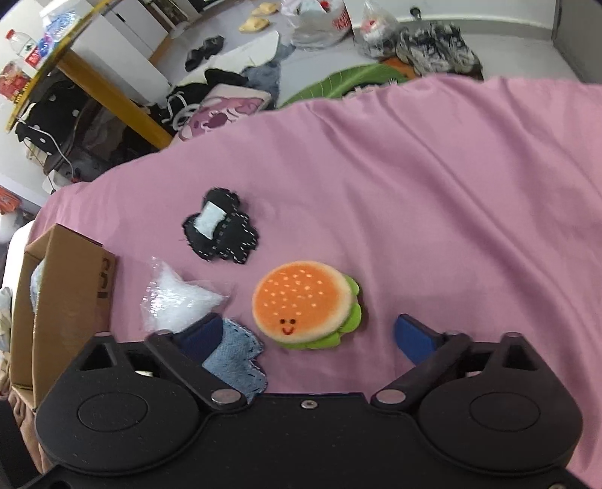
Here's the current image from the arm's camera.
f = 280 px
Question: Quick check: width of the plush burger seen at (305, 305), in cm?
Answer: It's about 5.8 centimeters across.

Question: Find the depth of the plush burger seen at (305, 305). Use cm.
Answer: Roughly 13.9 centimeters from the viewpoint.

